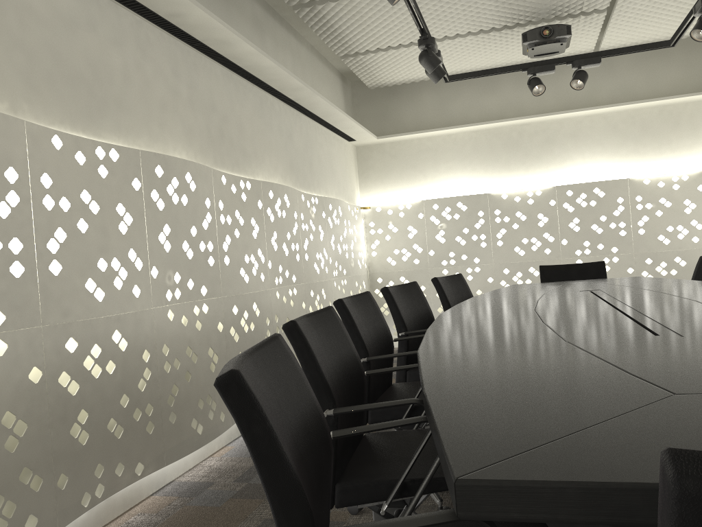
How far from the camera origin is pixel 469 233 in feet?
18.5

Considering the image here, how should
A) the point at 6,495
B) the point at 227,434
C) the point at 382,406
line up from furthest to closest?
the point at 227,434
the point at 6,495
the point at 382,406

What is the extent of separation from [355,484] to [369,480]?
0.11 feet

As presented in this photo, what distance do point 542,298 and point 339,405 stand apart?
1.42m

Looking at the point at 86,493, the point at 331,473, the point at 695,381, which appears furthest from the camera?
the point at 86,493

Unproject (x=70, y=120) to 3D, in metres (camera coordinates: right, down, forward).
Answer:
(-1.01, -0.52, 2.20)

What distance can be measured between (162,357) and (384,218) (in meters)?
3.62

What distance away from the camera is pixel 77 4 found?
229cm

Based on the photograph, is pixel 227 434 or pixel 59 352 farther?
pixel 227 434

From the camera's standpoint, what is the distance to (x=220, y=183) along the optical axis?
10.4 feet

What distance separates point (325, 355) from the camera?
62.4 inches

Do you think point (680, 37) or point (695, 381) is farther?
point (680, 37)

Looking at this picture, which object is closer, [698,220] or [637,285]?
[637,285]

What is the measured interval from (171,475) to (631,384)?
2.20 m

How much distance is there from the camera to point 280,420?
0.93 metres

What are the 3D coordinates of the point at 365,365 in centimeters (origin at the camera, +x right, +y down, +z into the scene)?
(5, 35, 211)

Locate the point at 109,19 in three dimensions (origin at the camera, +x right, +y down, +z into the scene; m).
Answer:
(-0.98, -0.99, 2.46)

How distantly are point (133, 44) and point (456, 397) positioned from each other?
2291mm

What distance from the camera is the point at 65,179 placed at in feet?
6.82

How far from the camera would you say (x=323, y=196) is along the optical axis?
4776 mm

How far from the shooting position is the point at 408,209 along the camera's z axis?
581cm

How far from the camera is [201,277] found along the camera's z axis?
9.55 feet

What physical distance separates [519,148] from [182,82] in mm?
3586
